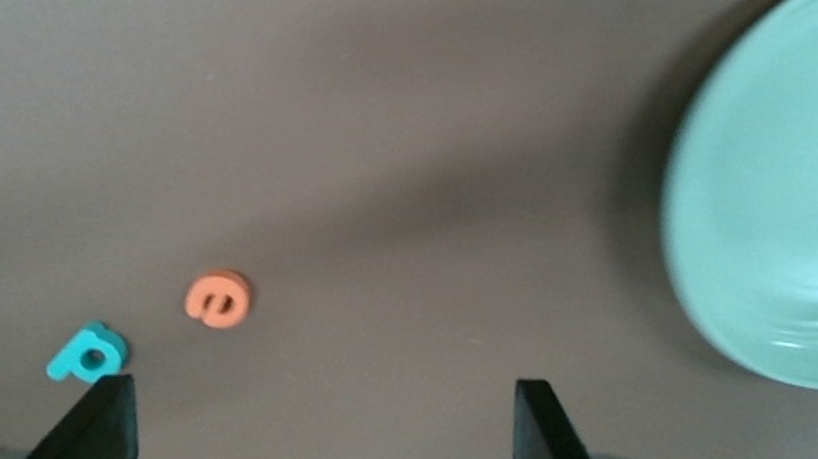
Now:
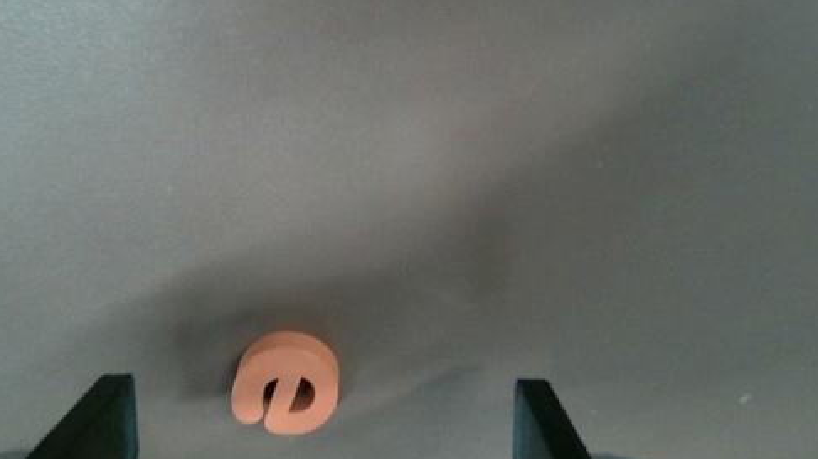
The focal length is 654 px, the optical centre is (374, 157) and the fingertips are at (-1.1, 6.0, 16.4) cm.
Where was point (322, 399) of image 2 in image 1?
[238, 309]
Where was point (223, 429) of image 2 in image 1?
[178, 320]
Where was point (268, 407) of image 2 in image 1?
[206, 310]
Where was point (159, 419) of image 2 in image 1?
[142, 314]
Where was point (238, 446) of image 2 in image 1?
[186, 331]
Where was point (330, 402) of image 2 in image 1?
[243, 310]
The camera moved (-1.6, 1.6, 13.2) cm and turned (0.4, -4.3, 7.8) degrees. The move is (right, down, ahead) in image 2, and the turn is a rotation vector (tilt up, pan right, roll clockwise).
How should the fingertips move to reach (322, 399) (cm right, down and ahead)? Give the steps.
In image 1: (238, 309)
Lens distortion: small
Corrected for the turn = (238, 309) rotated by (-0.4, 4.3, -7.8) degrees = (310, 326)
Shift in y = 326 - 399 = -73 px
Pixels from centre = 326 - 157 = 169 px
Depth = (focal length * move down - pixels from centre * move ahead) / shift = (654 * 1.6 - 169 * 13.2) / (-73) = (1046.4 - 2230.8) / (-73) = -1184.4 / (-73) = 16.2 cm
Right of the camera = (x - centre x) * depth / focal length = (322 - 374) * 16.2 / 654 = -1.3 cm
Down from the camera = (y - centre y) * depth / focal length = (399 - 157) * 16.2 / 654 = 6.0 cm
Offset = (right, down, depth) - fingertips = (-1.3, 6.0, 16.2) - (-1.1, 6.0, 16.4) = (-0.2, 0.0, -0.2) cm
Would the fingertips close on that exact spot? yes
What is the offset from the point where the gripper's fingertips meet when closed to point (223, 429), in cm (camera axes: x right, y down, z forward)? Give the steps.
In image 1: (178, 320)
Lens distortion: small
Corrected for the turn = (178, 320) rotated by (-0.4, 4.3, -7.8) degrees = (254, 343)
Shift in y = 343 - 429 = -86 px
Pixels from centre = 343 - 157 = 186 px
Depth = (focal length * move down - pixels from centre * move ahead) / shift = (654 * 1.6 - 186 * 13.2) / (-86) = (1046.4 - 2455.2) / (-86) = -1408.8 / (-86) = 16.4 cm
Right of the camera = (x - centre x) * depth / focal length = (223 - 374) * 16.4 / 654 = -3.8 cm
Down from the camera = (y - centre y) * depth / focal length = (429 - 157) * 16.4 / 654 = 6.8 cm
Offset = (right, down, depth) - fingertips = (-3.8, 6.8, 16.4) - (-1.1, 6.0, 16.4) = (-2.7, 0.8, 0.0) cm
Would the fingertips close on that exact spot? maybe
